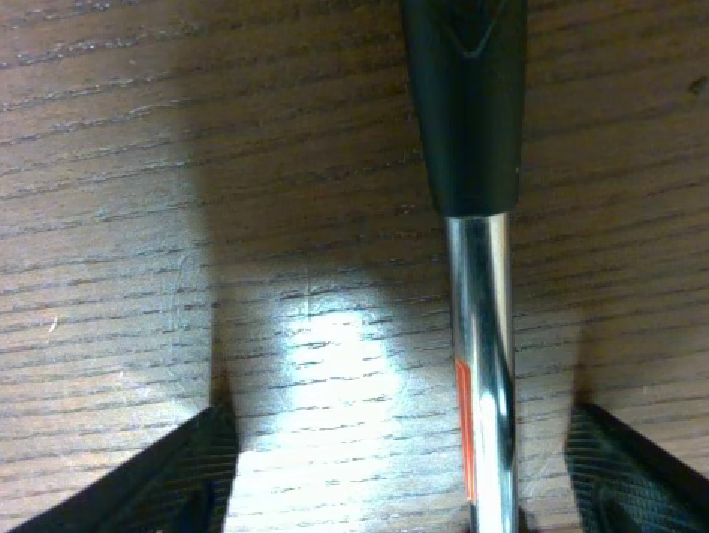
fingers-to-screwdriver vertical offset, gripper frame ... up by 73 millimetres
